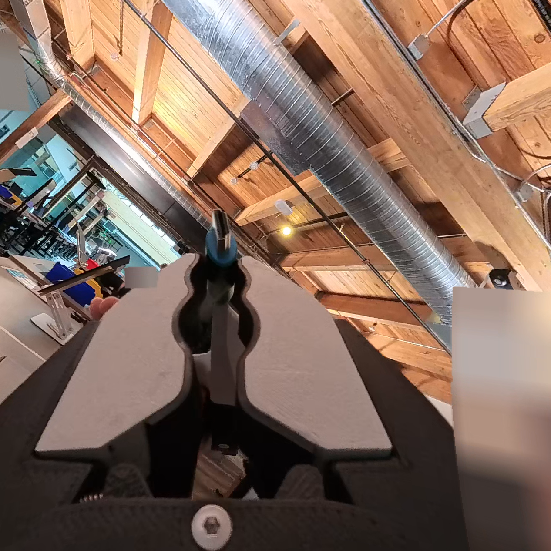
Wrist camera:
Distance of the point at x=488, y=99 from the lens, in m?
Approximately 2.56 m.
What's the depth to the point at x=306, y=124, in m?
Approximately 2.57 m.
hey which is further back, the point at x=155, y=449 or the point at x=462, y=142
The point at x=462, y=142.
Could you estimate how far the point at x=77, y=506 is from the camera, in m?
Approximately 0.05 m.
For this image, determine the depth of the point at x=285, y=13. Answer in m.
Approximately 2.99 m.
